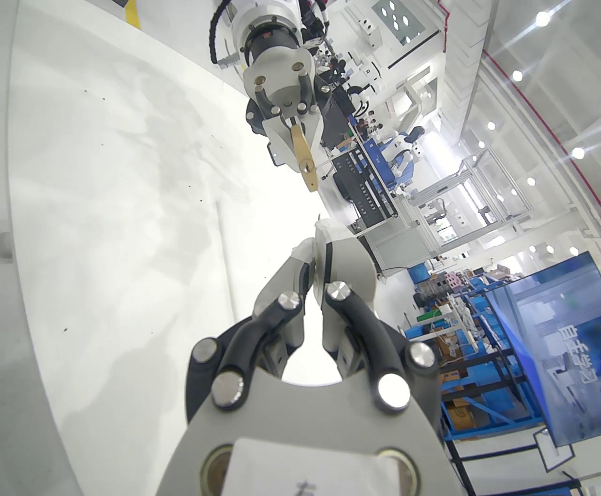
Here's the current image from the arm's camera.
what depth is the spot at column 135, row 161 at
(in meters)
approx. 0.25 metres
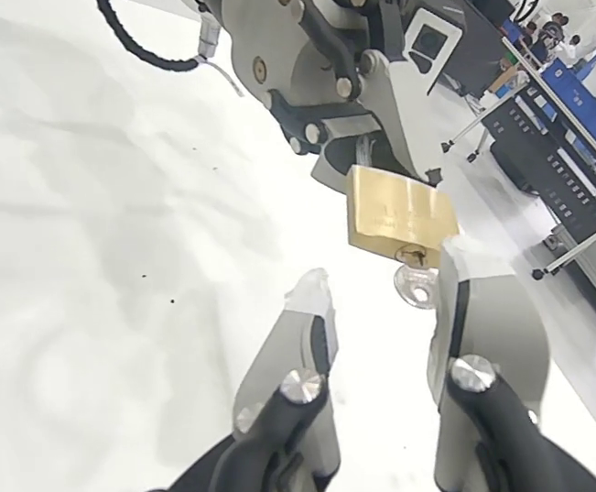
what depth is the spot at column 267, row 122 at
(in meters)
approx. 0.48 metres
